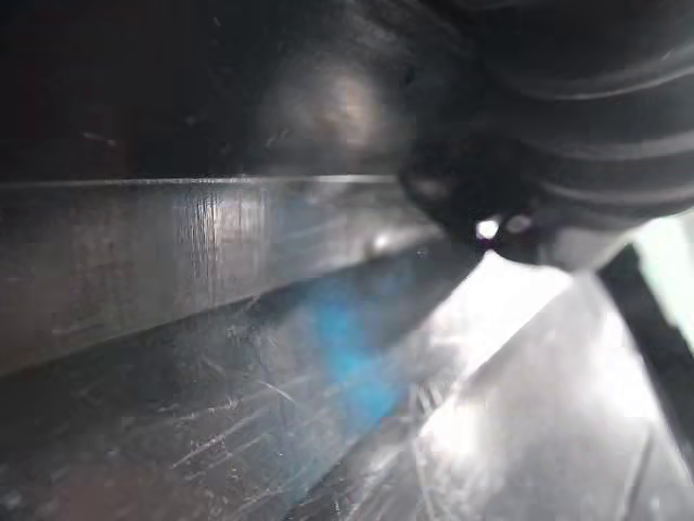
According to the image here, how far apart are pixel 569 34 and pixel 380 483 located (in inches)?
3.74

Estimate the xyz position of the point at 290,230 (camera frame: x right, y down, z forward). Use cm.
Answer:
(-1.5, -0.9, 7.5)

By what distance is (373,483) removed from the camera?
0.075 m

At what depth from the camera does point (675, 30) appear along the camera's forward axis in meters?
0.074

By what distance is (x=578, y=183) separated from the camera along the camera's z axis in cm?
8.0

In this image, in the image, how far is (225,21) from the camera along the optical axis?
0.045m

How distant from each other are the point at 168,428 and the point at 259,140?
53 millimetres

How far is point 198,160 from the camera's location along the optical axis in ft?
0.192

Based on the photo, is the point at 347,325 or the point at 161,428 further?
the point at 347,325

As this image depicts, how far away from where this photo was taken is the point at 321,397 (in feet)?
0.251

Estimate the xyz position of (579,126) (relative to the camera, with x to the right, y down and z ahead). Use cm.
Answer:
(4.5, -2.9, 6.6)

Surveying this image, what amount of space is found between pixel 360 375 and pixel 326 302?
0.068 feet

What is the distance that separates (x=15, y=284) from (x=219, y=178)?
0.034 m

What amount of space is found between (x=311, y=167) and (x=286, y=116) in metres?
0.015

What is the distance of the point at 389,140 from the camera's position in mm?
81

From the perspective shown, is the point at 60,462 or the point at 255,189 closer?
the point at 60,462

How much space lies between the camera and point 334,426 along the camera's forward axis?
0.076 m

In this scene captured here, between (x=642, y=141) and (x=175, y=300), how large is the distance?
3.58 inches

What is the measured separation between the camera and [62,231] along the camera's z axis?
0.049m

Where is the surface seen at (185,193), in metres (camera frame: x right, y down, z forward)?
(-0.032, -0.014, 0.061)

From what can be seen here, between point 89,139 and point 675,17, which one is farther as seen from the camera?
point 675,17
